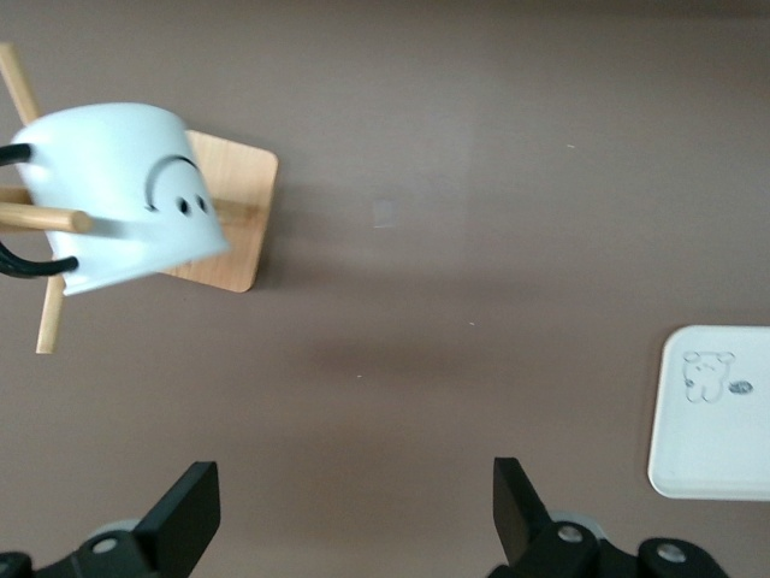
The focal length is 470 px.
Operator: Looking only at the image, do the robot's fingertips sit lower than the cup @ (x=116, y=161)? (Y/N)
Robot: Y.
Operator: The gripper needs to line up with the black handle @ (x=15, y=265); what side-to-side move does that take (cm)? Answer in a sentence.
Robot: To be in line with the black handle @ (x=15, y=265), the fingertips should slide 16.8 centimetres left.
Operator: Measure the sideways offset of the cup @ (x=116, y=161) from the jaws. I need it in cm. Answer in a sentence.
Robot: Measured left/right from the fingertips, the cup @ (x=116, y=161) sits 13.0 centimetres left.
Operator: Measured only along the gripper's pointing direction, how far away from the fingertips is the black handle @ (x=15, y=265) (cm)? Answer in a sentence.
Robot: Depth-wise, along the approach, the black handle @ (x=15, y=265) lies in front of the fingers by 6.2 centimetres.
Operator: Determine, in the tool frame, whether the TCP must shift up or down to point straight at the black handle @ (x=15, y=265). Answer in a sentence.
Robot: To aim directly at the black handle @ (x=15, y=265), the end effector must shift, in its own frame, up.
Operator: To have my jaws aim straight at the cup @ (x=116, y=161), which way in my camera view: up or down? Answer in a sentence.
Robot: Per the wrist feed, pointing the jaws at the cup @ (x=116, y=161) needs a move up.
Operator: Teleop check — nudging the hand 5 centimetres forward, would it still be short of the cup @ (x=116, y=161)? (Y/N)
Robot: Y.
